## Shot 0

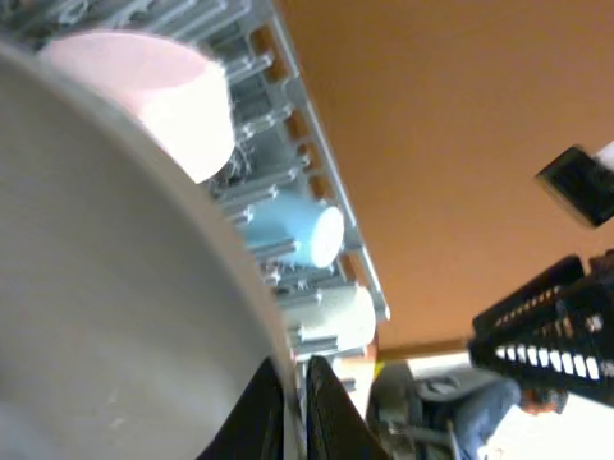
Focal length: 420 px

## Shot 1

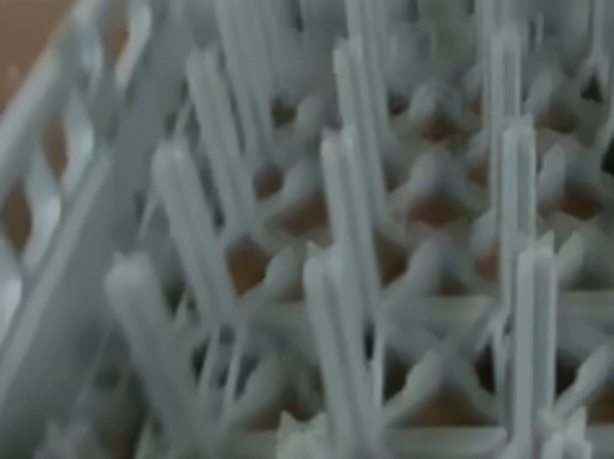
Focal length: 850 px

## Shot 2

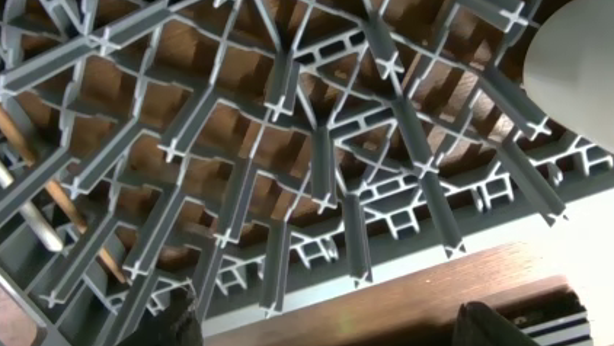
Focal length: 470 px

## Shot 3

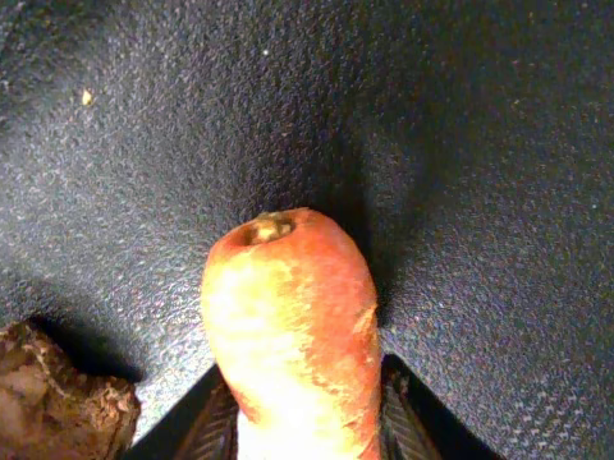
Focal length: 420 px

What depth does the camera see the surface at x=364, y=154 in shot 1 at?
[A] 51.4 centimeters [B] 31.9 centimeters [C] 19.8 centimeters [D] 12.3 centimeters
[B]
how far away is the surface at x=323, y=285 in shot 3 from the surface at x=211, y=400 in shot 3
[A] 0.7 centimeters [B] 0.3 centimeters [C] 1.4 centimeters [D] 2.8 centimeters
[D]
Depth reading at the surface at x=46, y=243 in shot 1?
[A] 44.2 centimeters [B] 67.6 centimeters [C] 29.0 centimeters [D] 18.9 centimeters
[C]
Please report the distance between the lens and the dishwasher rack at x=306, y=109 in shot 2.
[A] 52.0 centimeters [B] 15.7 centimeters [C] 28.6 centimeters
[C]
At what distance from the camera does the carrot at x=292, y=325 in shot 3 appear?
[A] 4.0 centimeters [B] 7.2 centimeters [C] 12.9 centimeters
[B]
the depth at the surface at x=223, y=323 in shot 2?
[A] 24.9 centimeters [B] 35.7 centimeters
[B]
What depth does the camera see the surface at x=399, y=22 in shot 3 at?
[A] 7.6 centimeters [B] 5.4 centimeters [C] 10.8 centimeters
[A]
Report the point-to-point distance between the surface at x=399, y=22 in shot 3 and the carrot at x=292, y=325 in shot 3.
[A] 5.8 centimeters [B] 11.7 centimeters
[A]
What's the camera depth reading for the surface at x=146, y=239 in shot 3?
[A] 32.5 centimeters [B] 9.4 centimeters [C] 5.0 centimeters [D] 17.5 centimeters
[B]
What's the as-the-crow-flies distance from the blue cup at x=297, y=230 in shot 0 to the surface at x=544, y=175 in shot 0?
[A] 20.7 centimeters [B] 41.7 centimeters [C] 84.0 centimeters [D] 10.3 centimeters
[A]
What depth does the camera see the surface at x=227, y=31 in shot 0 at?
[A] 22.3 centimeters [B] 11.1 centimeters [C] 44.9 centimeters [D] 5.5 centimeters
[C]
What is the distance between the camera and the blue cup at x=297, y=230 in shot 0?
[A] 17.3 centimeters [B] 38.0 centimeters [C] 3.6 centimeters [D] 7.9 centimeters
[B]
